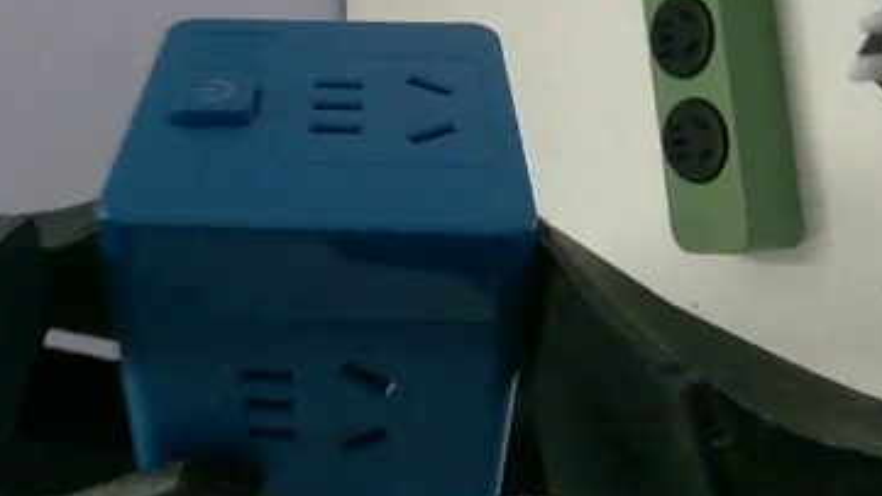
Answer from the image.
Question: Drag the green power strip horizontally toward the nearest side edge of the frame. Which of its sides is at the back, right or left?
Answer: left

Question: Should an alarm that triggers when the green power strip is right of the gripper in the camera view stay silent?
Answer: no

